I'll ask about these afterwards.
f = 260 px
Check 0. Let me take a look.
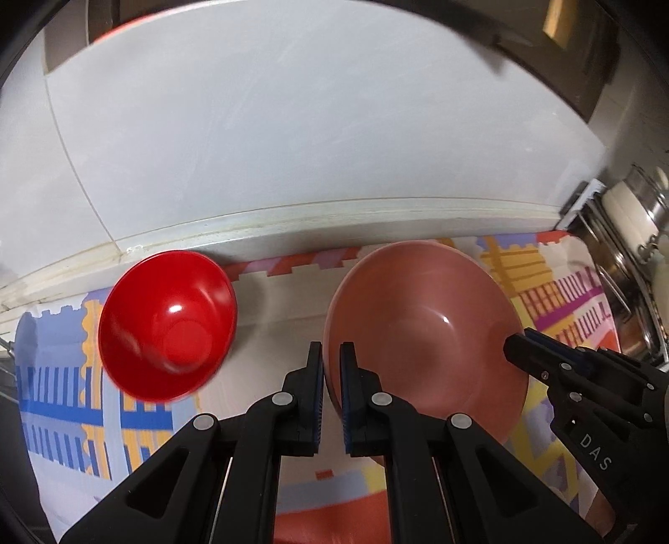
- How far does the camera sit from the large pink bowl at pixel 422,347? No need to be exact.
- 15cm
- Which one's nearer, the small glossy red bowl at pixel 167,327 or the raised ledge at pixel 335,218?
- the small glossy red bowl
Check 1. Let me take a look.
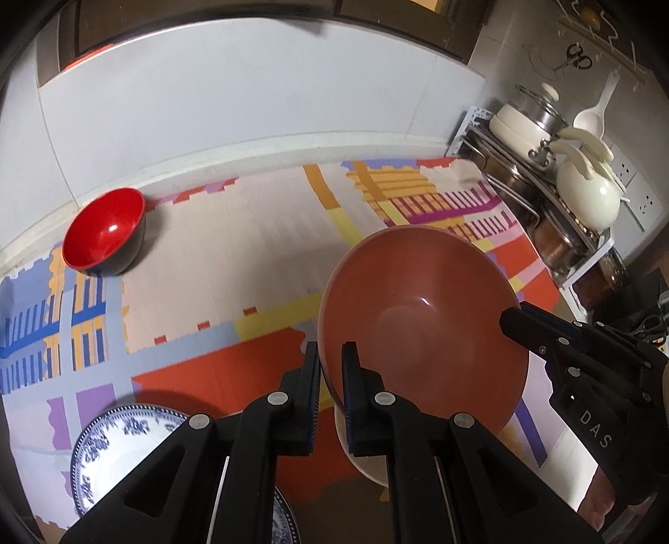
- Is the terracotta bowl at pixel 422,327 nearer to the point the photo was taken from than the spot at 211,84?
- yes
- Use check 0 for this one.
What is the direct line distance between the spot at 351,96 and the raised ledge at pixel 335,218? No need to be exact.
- 12cm
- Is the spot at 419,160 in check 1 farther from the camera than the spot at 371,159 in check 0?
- yes
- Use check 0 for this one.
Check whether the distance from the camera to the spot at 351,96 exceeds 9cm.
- yes
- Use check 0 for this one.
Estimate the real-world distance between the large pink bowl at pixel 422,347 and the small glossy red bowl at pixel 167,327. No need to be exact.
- 21cm
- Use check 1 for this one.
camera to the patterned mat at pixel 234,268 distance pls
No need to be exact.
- 27cm
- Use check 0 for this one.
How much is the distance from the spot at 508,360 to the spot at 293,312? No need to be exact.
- 18cm
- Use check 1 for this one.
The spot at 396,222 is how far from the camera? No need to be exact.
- 36cm
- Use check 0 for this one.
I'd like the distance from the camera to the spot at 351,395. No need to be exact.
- 8cm
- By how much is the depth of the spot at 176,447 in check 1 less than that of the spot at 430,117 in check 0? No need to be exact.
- 12cm
